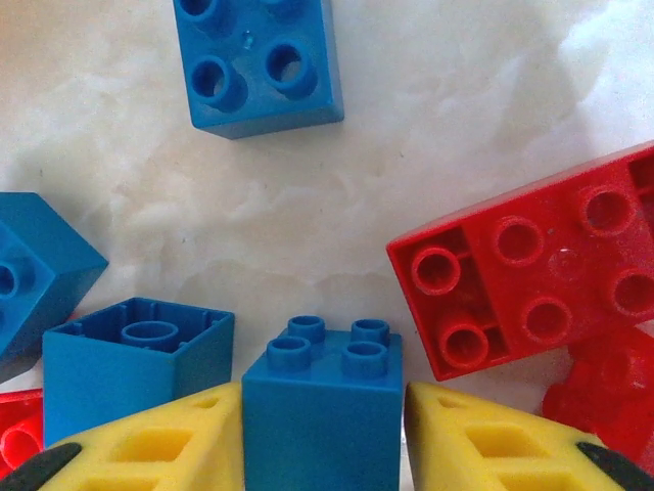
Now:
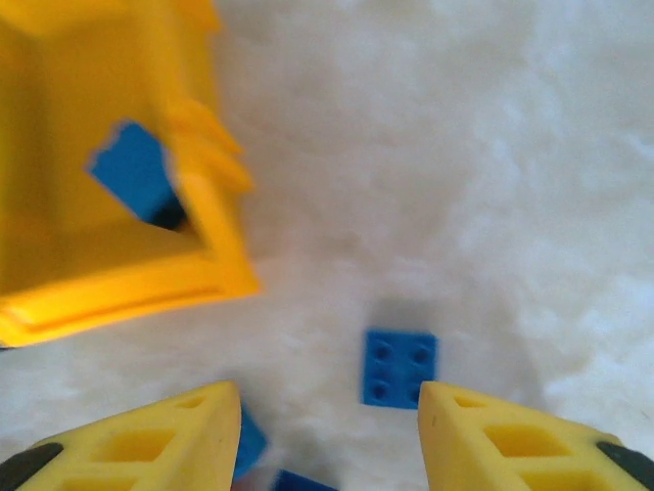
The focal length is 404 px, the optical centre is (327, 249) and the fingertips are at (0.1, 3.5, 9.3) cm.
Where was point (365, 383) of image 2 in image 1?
[184, 71]
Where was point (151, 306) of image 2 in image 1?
out of view
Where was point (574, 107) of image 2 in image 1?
out of view
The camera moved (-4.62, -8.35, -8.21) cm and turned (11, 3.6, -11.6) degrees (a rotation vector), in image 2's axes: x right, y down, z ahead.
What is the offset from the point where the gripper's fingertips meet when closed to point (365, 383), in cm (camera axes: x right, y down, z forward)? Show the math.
In image 1: (184, 71)
Lens distortion: small
With the camera's turn undone = (184, 71) rotated by (-11, -3.6, 11.6) degrees = (196, 129)
Parallax in y = 129 − 383 = -254 px
Pixels from centre = 129 − 249 = -120 px
Depth = (focal length × move down − pixels from centre × move ahead) ÷ parallax = (404 × (-8.35) − (-120) × (-8.21)) ÷ (-254) = (-3373.4 − 985.2) ÷ (-254) = -4358.6 ÷ (-254) = 17.2 cm
Right of the camera = (x − centre x) × depth ÷ focal length = (365 − 327) × 17.2 ÷ 404 = 1.6 cm
Down from the camera = (y − centre y) × depth ÷ focal length = (383 − 249) × 17.2 ÷ 404 = 5.7 cm
Offset = (right, down, depth) − fingertips = (1.6, 5.7, 17.2) − (0.1, 3.5, 9.3) = (1.5, 2.2, 7.9) cm
If I closed now, would that point be between the fingertips? no
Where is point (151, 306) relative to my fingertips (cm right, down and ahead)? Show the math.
In image 1: out of view, so can't triangulate
Depth by eye ≈ 17.3 cm
Right of the camera = (x − centre x) × depth ÷ focal length = (151 − 327) × 17.3 ÷ 404 = -7.5 cm
Down from the camera = (y − centre y) × depth ÷ focal length = (306 − 249) × 17.3 ÷ 404 = 2.4 cm
Offset = (right, down, depth) − fingertips = (-7.5, 2.4, 17.3) − (0.1, 3.5, 9.3) = (-7.6, -1.1, 8.0) cm
If I closed now, would that point be between the fingertips? no
